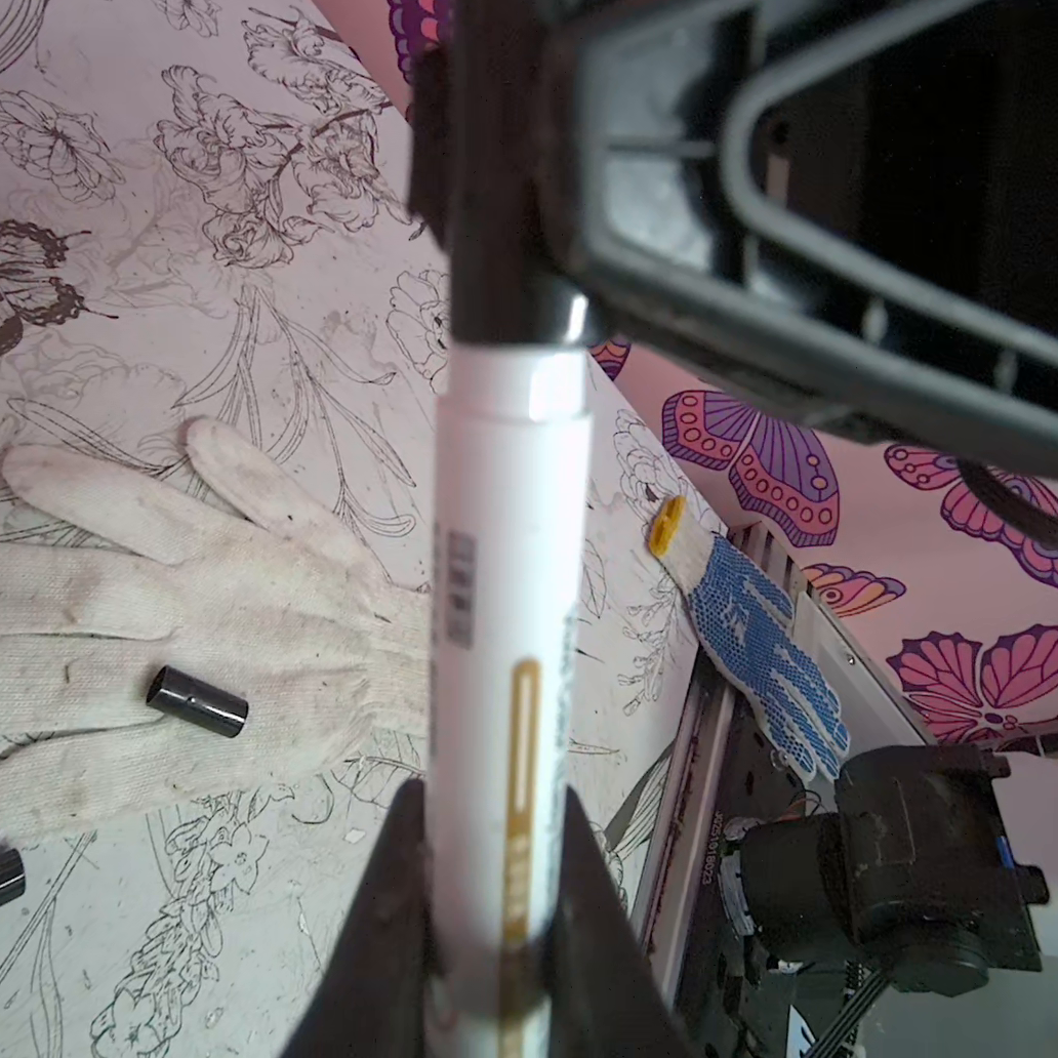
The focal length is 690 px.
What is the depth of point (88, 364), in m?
0.299
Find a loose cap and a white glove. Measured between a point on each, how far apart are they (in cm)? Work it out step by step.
Loose cap: at (194, 702), depth: about 24.8 cm
White glove: at (91, 574), depth: about 25.5 cm
Difference across the image: about 5.8 cm
Depth difference = 25.5 - 24.8 = 0.7 cm
Distance = sqrt(difference across the image^2 + depth difference^2) = sqrt(5.8^2 + 0.7^2) = 5.8 cm
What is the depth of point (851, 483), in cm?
59.4
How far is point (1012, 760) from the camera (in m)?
0.316
